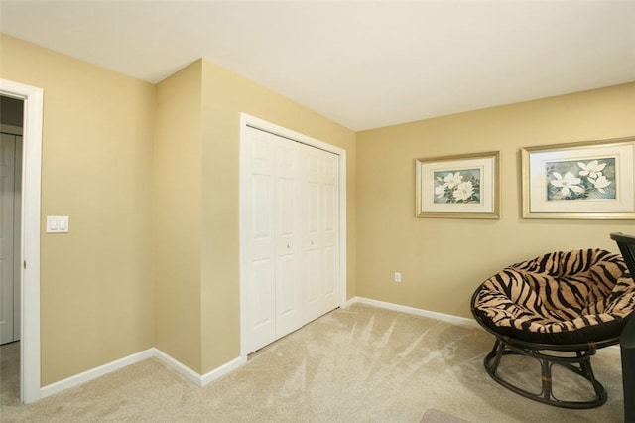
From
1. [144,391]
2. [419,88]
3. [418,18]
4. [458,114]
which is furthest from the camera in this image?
[458,114]

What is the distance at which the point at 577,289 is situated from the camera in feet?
7.38

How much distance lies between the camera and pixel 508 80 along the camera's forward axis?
2.39 m

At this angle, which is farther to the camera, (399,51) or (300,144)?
(300,144)

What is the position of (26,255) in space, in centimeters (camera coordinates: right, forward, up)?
(-191, 185, -29)

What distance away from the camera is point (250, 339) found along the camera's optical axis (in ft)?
7.96

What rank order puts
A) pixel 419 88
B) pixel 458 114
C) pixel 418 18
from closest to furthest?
pixel 418 18
pixel 419 88
pixel 458 114

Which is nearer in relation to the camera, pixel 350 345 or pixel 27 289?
pixel 27 289

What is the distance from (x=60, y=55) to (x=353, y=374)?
123 inches

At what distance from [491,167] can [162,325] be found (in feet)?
11.5

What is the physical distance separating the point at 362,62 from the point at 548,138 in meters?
2.03

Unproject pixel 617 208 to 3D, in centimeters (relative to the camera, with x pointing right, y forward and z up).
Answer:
(261, 245, 3)

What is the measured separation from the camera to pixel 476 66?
2154mm

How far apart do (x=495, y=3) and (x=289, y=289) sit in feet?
8.64

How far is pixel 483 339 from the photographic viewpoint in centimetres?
272

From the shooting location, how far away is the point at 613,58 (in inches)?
81.0

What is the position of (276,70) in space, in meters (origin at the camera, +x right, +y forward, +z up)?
(-0.33, 2.23, 1.11)

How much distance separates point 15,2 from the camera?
1515 millimetres

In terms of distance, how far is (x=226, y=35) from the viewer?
5.85 ft

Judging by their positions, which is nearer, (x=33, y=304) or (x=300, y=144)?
(x=33, y=304)

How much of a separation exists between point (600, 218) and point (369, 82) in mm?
2377

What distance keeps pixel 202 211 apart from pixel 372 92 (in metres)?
1.85

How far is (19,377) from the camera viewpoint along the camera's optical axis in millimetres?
2051
